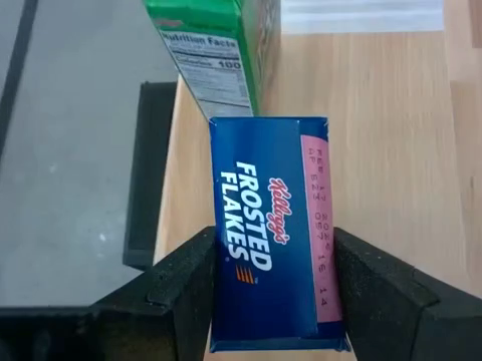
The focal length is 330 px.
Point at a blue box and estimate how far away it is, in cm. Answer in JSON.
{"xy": [265, 231], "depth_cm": 9.0}
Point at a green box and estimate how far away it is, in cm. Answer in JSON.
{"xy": [220, 50], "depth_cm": 14.8}
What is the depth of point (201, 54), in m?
0.15
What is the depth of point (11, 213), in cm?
133.1
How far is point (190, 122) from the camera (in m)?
0.24
